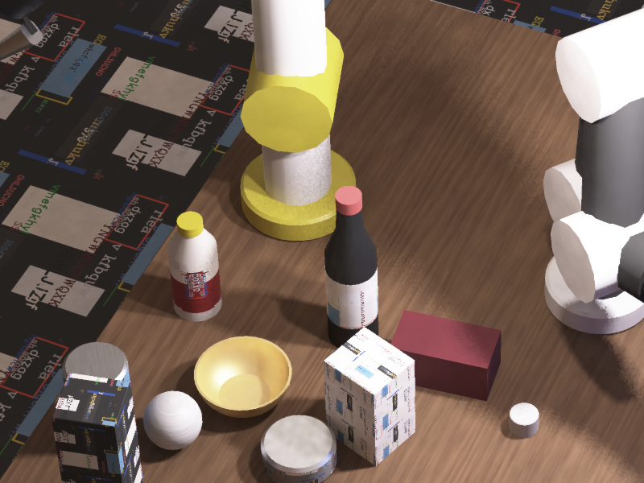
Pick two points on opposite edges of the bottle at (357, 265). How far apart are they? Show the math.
Actual size ≈ 5.9 cm
Opposite edges: (325, 267), (377, 265)
Size in the image = √((377 − 325)² + (267 − 265)²) = 52 px
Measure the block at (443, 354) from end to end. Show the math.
Actual size ≈ 12.8 cm
Opposite edges: (390, 343), (498, 366)
Size in the image = √((498 − 390)² + (366 − 343)²) = 110 px
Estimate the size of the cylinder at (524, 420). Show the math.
Actual size ≈ 3.9 cm
Opposite edges: (524, 402), (524, 437)
Size in the image = 437 − 402 = 35 px
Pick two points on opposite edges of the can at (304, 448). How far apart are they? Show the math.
Actual size ≈ 8.4 cm
Opposite edges: (261, 448), (336, 448)
Size in the image = 336 − 261 = 75 px
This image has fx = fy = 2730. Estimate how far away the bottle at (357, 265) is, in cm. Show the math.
Distance from the camera = focal length × actual size ÷ size in the image = 2730 × 5.9 ÷ 52 = 309.8 cm
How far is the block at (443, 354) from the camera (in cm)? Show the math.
Distance from the camera = focal length × actual size ÷ size in the image = 2730 × 12.8 ÷ 110 = 317.7 cm
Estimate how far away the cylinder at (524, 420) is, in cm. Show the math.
Distance from the camera = focal length × actual size ÷ size in the image = 2730 × 3.9 ÷ 35 = 304.2 cm
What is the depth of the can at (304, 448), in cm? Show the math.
Distance from the camera = focal length × actual size ÷ size in the image = 2730 × 8.4 ÷ 75 = 305.8 cm
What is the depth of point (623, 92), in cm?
292.4
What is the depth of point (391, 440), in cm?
308.5
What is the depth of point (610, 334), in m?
3.213
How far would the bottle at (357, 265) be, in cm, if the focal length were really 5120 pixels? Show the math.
Distance from the camera = focal length × actual size ÷ size in the image = 5120 × 5.9 ÷ 52 = 580.9 cm
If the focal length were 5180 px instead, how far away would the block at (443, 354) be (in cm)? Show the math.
Distance from the camera = focal length × actual size ÷ size in the image = 5180 × 12.8 ÷ 110 = 602.8 cm
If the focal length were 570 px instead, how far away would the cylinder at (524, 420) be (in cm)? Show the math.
Distance from the camera = focal length × actual size ÷ size in the image = 570 × 3.9 ÷ 35 = 63.5 cm
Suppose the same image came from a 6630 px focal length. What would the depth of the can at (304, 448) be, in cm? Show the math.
Distance from the camera = focal length × actual size ÷ size in the image = 6630 × 8.4 ÷ 75 = 742.6 cm
